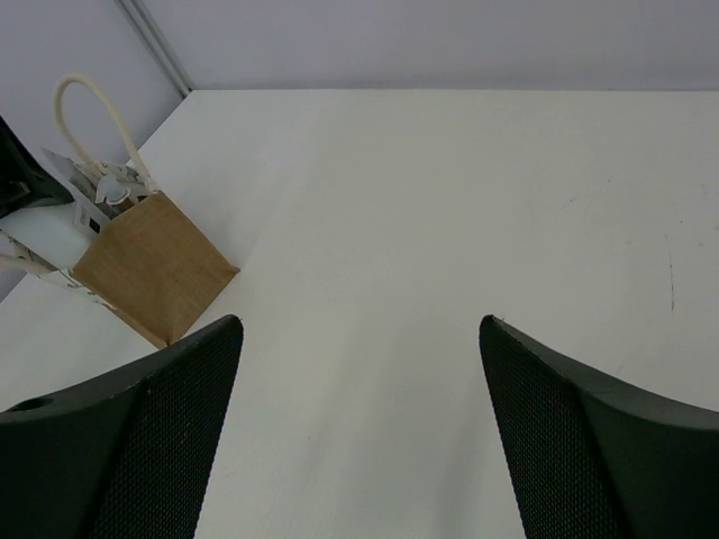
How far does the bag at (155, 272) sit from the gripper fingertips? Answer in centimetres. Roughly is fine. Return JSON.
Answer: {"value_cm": 43}
